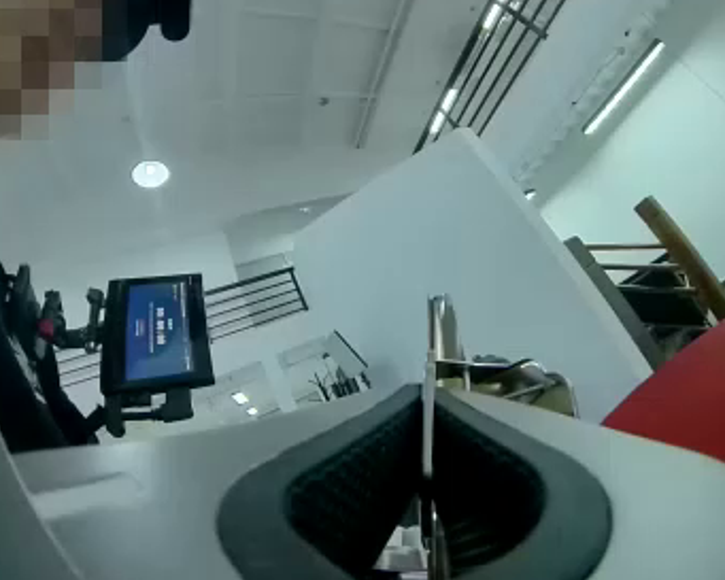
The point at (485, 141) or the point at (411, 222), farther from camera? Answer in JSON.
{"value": "point at (485, 141)"}

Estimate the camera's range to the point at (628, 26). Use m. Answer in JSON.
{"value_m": 1.64}

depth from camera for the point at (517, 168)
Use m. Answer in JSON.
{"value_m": 3.29}

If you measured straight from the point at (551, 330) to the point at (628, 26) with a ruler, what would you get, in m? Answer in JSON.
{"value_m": 2.96}

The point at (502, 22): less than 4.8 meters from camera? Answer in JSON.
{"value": true}

